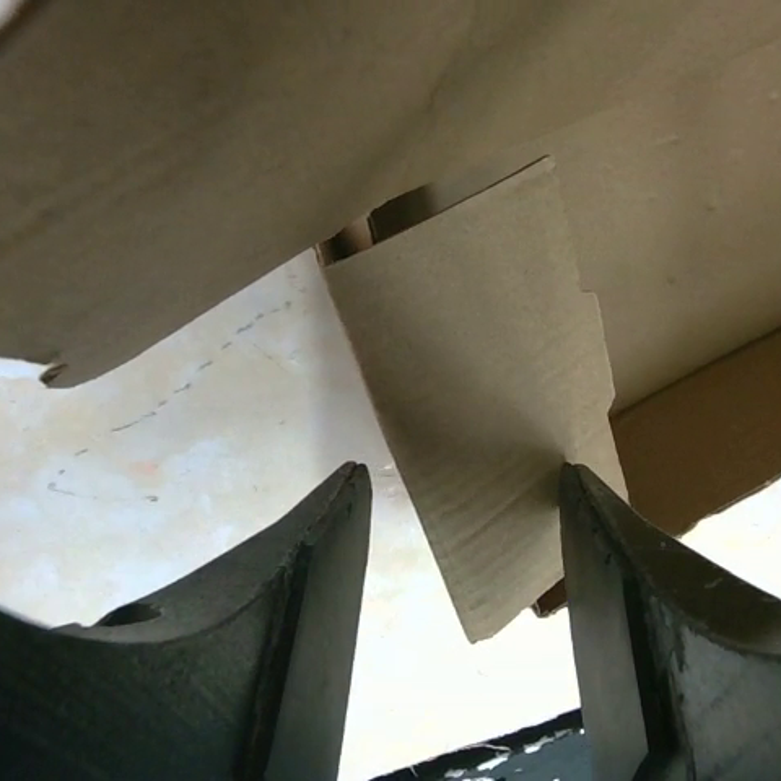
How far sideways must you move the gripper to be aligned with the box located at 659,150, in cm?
5.1 cm right
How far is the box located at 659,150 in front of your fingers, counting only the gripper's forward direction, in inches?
3.2 in
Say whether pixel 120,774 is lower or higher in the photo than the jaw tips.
lower
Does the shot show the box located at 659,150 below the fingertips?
no
